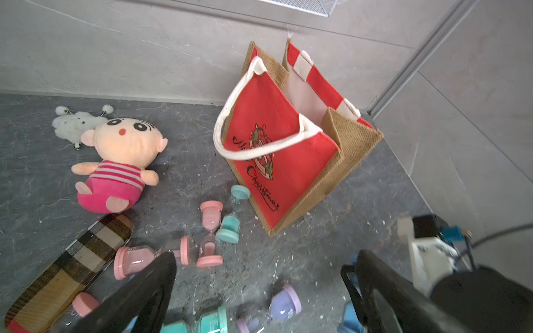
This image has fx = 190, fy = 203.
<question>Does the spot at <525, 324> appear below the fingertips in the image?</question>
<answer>yes</answer>
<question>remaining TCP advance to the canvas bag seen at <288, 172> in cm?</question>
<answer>20.3 cm</answer>
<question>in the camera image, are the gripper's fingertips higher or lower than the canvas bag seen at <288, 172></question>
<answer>lower</answer>
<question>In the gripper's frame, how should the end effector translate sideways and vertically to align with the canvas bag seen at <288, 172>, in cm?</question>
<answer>3.7 cm to the right, 6.9 cm down</answer>
